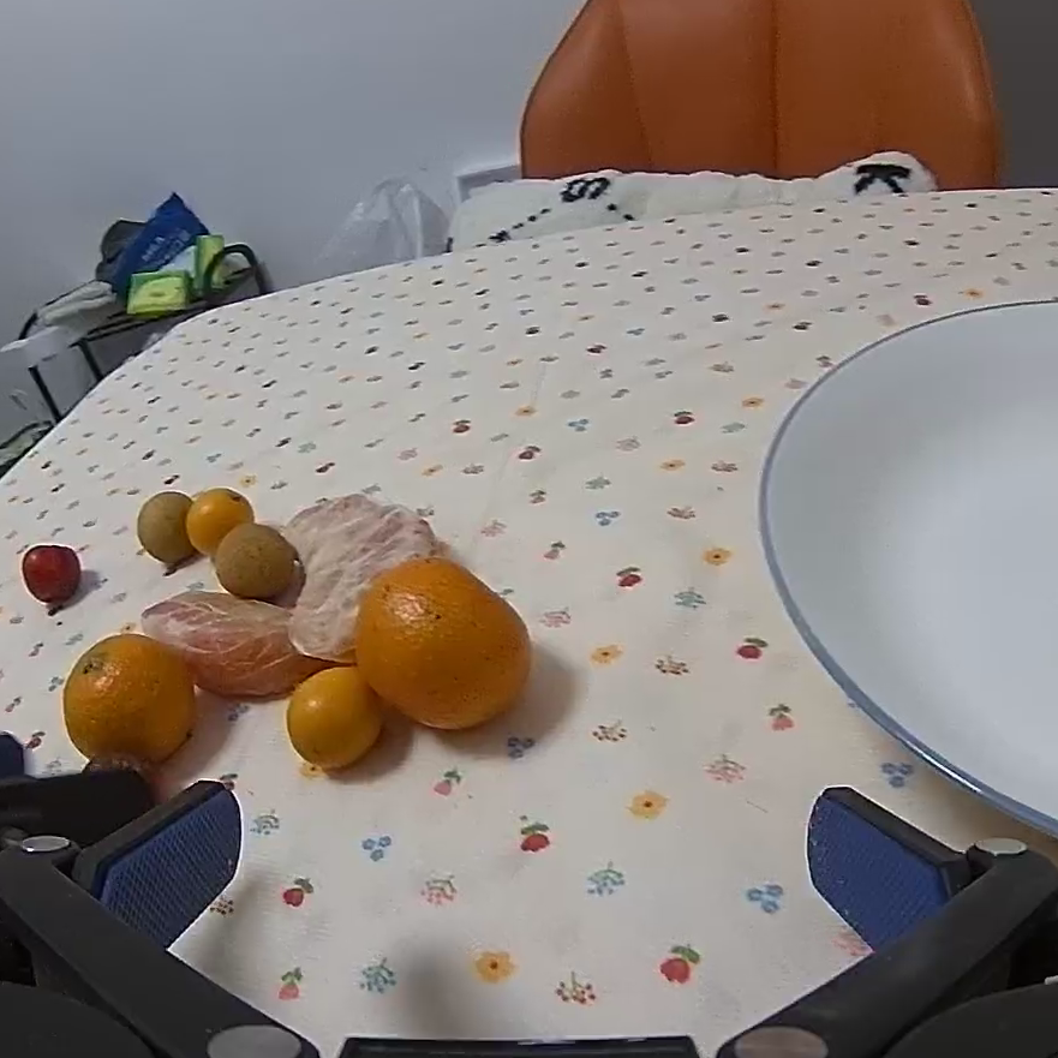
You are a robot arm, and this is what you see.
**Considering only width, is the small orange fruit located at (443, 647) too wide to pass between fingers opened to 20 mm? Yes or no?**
Yes.

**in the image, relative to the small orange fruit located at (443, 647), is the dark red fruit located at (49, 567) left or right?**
Left.

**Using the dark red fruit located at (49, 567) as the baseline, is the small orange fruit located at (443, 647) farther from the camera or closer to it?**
Closer.

